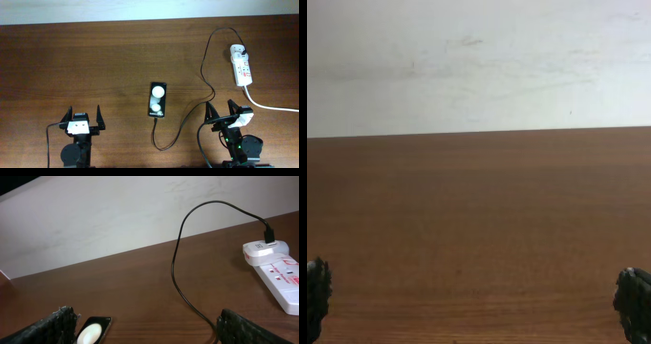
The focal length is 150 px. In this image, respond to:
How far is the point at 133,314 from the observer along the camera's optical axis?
1.109 ft

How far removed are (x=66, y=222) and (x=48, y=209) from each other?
8.6 centimetres

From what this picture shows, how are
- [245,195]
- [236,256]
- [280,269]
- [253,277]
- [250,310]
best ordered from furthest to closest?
[245,195] → [236,256] → [253,277] → [280,269] → [250,310]

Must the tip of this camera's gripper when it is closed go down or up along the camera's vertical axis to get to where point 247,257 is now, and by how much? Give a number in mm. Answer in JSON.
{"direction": "up", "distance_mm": 40}

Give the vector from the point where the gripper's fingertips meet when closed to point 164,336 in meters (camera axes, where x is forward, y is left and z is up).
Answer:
(0.174, -0.030, -0.103)

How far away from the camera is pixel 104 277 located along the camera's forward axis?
536mm

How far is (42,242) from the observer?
72.8 cm

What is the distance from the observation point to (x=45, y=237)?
709 mm

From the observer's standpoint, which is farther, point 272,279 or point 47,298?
point 47,298

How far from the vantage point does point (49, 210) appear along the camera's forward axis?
2.087ft

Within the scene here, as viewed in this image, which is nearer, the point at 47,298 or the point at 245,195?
the point at 245,195

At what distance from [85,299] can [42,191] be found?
47.5cm

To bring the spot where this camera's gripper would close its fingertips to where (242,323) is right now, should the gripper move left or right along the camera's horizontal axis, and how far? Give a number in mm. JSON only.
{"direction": "right", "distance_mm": 46}

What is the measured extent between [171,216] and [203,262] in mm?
236

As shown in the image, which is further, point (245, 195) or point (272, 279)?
point (245, 195)

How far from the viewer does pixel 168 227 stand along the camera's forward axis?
0.597 meters

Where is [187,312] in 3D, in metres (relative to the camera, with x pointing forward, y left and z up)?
(0.298, -0.078, -0.104)

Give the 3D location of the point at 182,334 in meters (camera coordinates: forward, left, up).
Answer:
(0.262, -0.059, -0.130)

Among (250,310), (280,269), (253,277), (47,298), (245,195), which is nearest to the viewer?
(250,310)

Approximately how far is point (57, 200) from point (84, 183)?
0.142m

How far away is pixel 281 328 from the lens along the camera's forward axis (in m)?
0.220

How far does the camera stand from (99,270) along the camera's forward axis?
1.972 feet

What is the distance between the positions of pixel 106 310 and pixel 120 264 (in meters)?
0.230

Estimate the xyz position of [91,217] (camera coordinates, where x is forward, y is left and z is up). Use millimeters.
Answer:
(623, 234, 174)

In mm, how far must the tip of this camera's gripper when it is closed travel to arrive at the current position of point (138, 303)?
280

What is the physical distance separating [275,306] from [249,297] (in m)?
0.038

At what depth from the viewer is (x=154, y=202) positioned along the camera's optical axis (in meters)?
0.557
